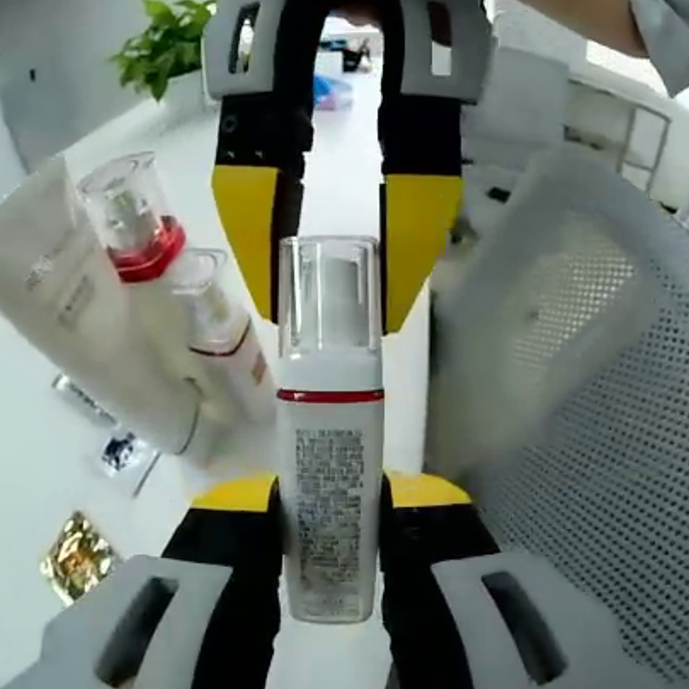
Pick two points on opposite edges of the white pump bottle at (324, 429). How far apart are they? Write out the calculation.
True span ≈ 2.7 cm
Opposite edges: (279, 429), (383, 429)
Apparent span = 383 − 279 = 104 px
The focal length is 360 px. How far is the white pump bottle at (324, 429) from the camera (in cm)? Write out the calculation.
Depth = focal length × true span ÷ apparent span = 360 × 2.7 ÷ 104 = 9.3 cm
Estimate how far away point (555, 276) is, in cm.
17.0
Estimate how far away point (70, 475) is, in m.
0.20
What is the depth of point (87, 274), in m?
0.12
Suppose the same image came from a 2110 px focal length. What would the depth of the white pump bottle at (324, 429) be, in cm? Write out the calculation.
Depth = focal length × true span ÷ apparent span = 2110 × 2.7 ÷ 104 = 54.8 cm
